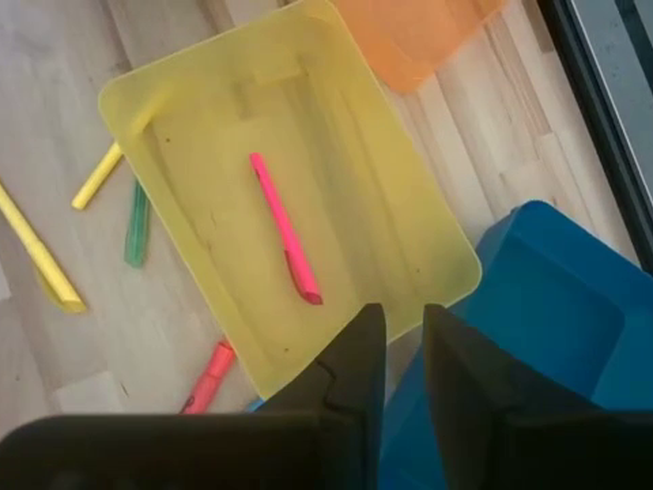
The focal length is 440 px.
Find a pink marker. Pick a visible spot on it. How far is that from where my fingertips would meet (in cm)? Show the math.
Where the fingertips would meet: at (408, 322), depth ≈ 10.9 cm
Pink marker: at (297, 263), depth ≈ 36.6 cm
Forward = object depth - fingertip depth = 36.6 - 10.9 = 25.7 cm
Right of the fingertips ≈ -6.7 cm
Down from the fingertips ≈ -0.6 cm
Total distance = sqrt(forward^2 + right^2 + down^2) = sqrt(25.7^2 + (-6.7)^2 + (-0.6)^2) = 26.6 cm
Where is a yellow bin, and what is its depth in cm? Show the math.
Pixel: (270, 90)
Opposite edges: (180, 251), (400, 127)
Size in the image = sqrt((400 - 180)^2 + (251 - 127)^2) = 253 px
Physical size ≈ 20.6 cm
Distance = focal length * physical size / size in the image = 440 * 20.6 / 253 = 35.8 cm
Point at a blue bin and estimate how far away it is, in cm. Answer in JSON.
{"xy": [566, 304], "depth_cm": 41.9}
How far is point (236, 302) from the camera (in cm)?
36.4
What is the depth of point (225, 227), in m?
0.368
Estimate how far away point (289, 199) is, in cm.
37.9
